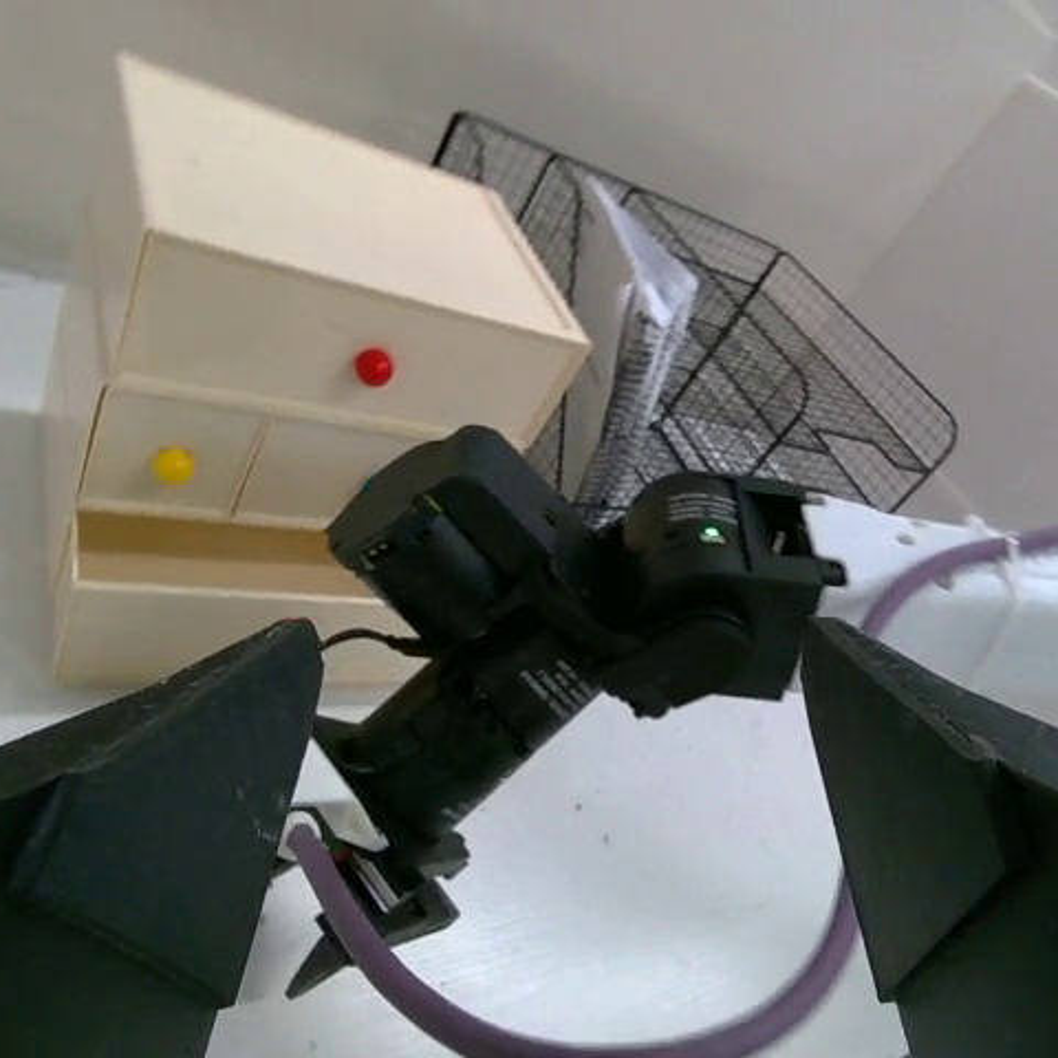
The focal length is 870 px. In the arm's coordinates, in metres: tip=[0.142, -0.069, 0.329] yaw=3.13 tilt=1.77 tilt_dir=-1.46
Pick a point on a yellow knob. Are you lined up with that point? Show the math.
Yellow knob: at (173, 463)
Spot straight below the gripper: below the image
Error right in the image ≈ -0.112 m
Error up in the image ≈ 0.248 m
Image right, in the arm's axes = (cos(yaw), sin(yaw)) = (cos(3.13), sin(3.13)) = (-1.000, 0.012)
Image up, in the arm's axes = (-sin(yaw), cos(yaw)) = (-0.012, -1.000)
Move = error right × image right + error up × image up = -0.112 × (-1.000, 0.012) + 0.248 × (-0.012, -1.000) = (0.109, -0.249) m
Goal = tip + move = (0.142, -0.069) + (0.109, -0.249) = (0.251, -0.318) m
Distance to move = √(0.109² + (-0.249)²) = 0.272 m
Lined up (within 0.02 m)? 0.272 ≥ 0.02, so no
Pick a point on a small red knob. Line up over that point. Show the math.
Small red knob: at (373, 362)
Spot straight below the gripper: below the image
Error right in the image ≈ -0.045 m
Error up in the image ≈ 0.279 m
Image right, in the arm's axes = (cos(yaw), sin(yaw)) = (cos(3.13), sin(3.13)) = (-1.000, 0.012)
Image up, in the arm's axes = (-sin(yaw), cos(yaw)) = (-0.012, -1.000)
Move = error right × image right + error up × image up = -0.045 × (-1.000, 0.012) + 0.279 × (-0.012, -1.000) = (0.042, -0.280) m
Goal = tip + move = (0.142, -0.069) + (0.042, -0.280) = (0.184, -0.349) m
Distance to move = √(0.042² + (-0.280)²) = 0.283 m
Lined up before moving (within 0.02 m)? 0.283 ≥ 0.02, so no
